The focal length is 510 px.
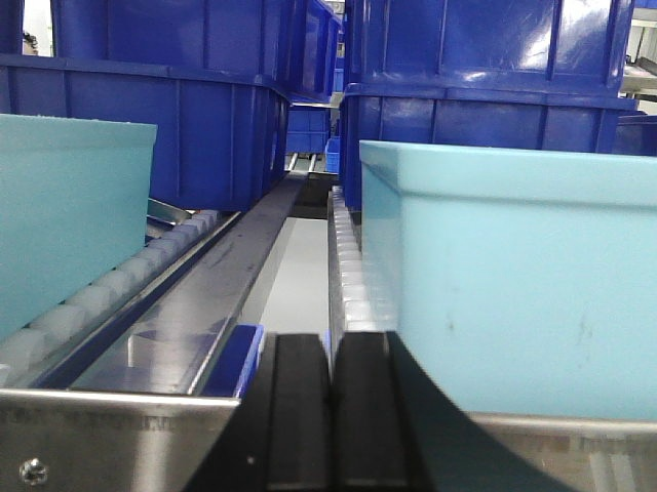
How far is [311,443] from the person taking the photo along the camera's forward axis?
3.09 inches

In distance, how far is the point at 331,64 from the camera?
48.30 inches

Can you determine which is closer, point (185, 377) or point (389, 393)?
point (389, 393)

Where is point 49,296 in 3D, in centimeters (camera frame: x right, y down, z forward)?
(-17.1, 4.2, 31.4)

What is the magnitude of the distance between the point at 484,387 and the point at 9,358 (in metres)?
0.234

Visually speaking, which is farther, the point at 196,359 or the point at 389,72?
the point at 389,72

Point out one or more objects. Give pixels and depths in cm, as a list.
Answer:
- rail (104, 440): 20.0 cm

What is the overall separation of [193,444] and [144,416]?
2.2cm

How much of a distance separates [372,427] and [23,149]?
0.277 meters

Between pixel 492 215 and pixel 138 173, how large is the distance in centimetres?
32.0

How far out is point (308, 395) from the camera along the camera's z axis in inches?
3.57

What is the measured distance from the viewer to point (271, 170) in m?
0.819

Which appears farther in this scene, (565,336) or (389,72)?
(389,72)

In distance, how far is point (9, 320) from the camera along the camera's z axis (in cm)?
27.8

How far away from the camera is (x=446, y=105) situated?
60.6 cm

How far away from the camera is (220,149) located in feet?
2.009

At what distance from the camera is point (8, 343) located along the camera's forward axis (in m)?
0.269

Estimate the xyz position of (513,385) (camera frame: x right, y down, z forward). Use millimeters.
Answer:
(86, 73, 238)
